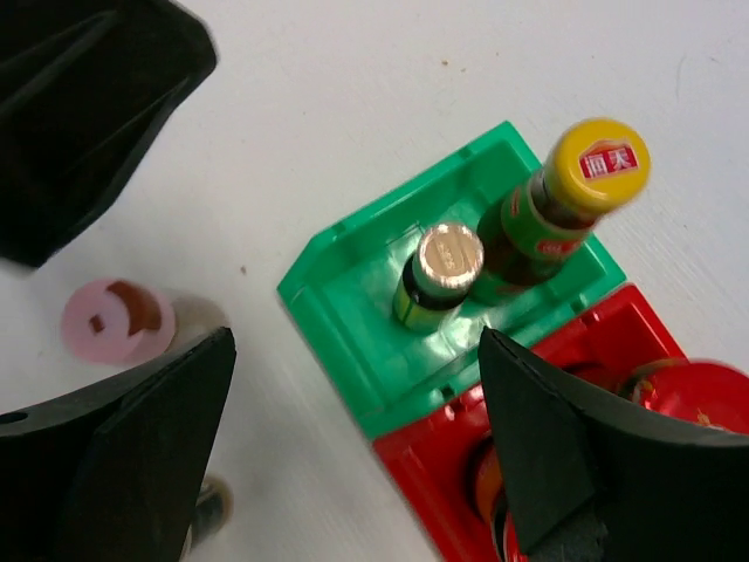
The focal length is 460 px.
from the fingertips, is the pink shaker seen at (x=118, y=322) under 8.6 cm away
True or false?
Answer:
False.
